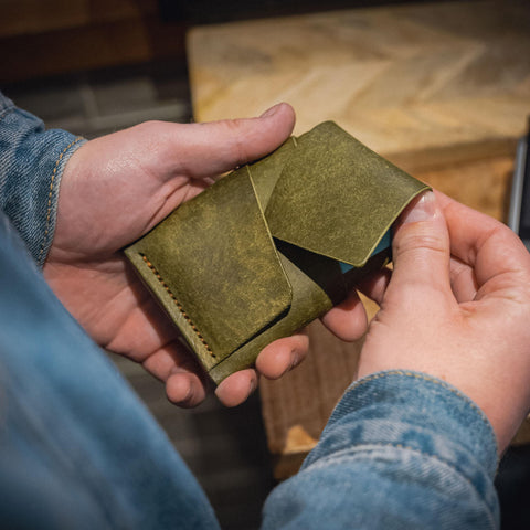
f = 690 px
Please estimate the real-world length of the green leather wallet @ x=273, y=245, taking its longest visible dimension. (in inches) 4.3 inches.
